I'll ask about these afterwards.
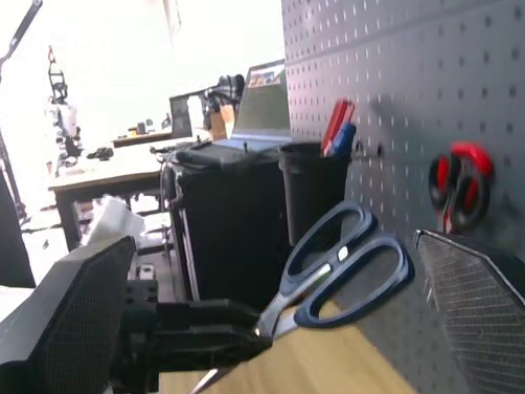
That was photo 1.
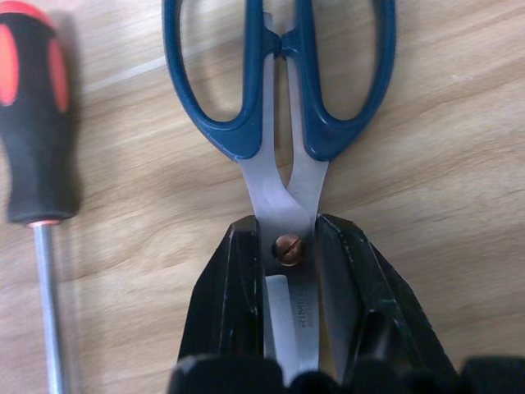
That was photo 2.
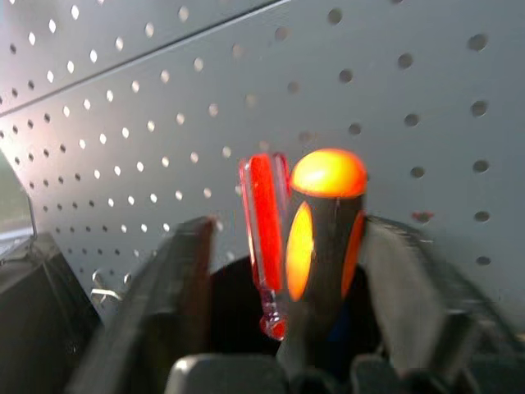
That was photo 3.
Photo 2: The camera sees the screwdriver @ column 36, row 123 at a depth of 119 millimetres.
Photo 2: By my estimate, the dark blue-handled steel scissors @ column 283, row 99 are 117 millimetres from the camera.
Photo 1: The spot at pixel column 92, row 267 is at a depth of 79 millimetres.
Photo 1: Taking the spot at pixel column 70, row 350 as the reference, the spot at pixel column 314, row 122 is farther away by 550 millimetres.
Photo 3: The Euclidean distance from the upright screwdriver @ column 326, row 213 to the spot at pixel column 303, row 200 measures 8 millimetres.
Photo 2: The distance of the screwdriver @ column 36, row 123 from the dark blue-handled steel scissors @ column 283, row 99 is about 92 millimetres.
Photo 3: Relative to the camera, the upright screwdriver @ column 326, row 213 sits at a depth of 91 millimetres.
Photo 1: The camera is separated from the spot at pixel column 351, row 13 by 462 millimetres.
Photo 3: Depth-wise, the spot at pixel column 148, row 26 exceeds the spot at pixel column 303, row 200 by 83 millimetres.
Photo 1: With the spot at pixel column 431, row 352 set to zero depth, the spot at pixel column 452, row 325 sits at -321 millimetres.
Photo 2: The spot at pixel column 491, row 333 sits 98 millimetres from the camera.
